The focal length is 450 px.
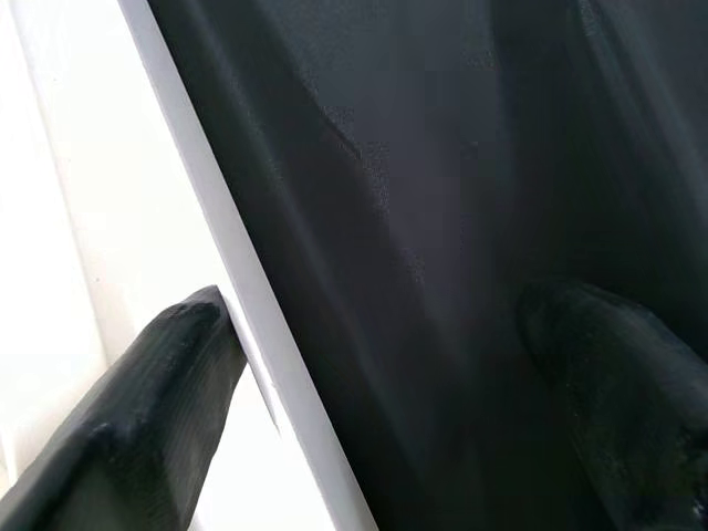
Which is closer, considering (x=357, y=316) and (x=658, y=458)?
(x=658, y=458)

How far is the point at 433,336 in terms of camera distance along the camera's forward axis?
10.7 cm

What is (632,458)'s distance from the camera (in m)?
0.066

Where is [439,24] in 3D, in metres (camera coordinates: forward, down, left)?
(0.107, -0.056, -0.020)

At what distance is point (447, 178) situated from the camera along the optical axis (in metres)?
0.108

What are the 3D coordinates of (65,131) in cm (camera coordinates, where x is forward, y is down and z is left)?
(13.8, -4.0, 9.0)

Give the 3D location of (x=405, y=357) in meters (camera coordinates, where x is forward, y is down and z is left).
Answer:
(0.109, 0.024, -0.012)

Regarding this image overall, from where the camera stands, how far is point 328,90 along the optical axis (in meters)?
0.117

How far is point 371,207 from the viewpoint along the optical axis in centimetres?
11.4

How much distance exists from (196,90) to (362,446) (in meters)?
0.105

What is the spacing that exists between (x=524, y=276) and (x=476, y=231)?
0.048ft

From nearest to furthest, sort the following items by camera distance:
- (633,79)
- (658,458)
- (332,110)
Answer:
(658,458)
(633,79)
(332,110)

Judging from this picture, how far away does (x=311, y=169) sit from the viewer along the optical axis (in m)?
0.119

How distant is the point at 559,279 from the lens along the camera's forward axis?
97 millimetres

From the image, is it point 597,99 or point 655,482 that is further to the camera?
point 597,99

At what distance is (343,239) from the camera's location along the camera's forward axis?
0.379 feet

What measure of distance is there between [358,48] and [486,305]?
0.235 feet

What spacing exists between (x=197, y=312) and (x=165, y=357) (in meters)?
0.012

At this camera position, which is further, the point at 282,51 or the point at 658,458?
the point at 282,51

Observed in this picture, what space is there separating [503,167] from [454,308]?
3.4cm

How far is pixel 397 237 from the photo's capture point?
0.361 feet

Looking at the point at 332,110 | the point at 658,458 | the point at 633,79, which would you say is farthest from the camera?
the point at 332,110

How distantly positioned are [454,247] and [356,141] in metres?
0.037
